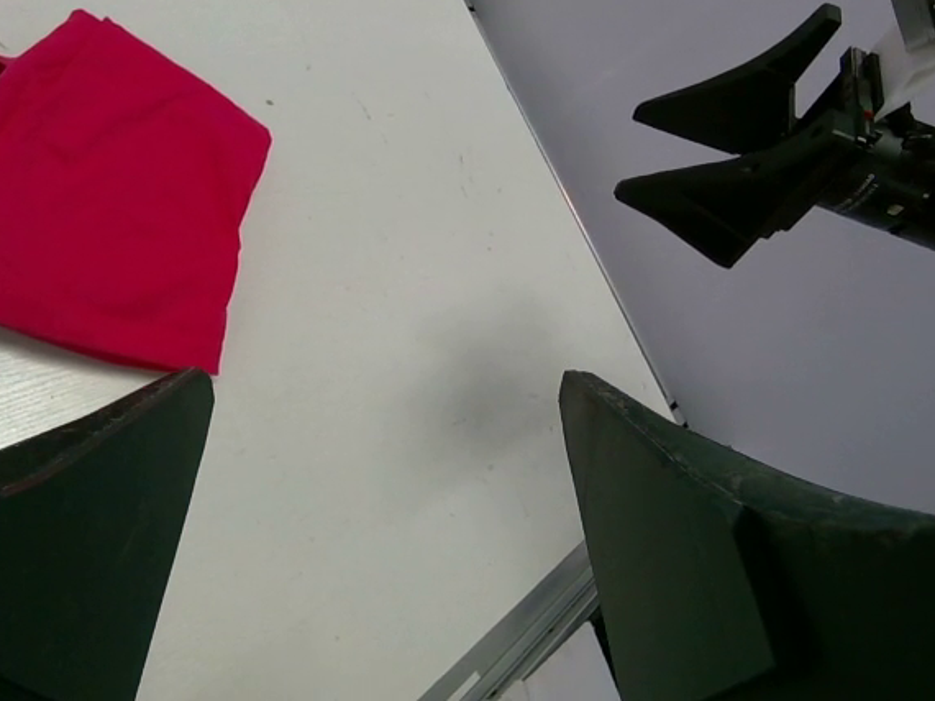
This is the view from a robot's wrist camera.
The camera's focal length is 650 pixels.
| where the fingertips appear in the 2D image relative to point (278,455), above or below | above |
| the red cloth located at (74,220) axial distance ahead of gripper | 20.5 centimeters |
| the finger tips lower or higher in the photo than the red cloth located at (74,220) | lower |
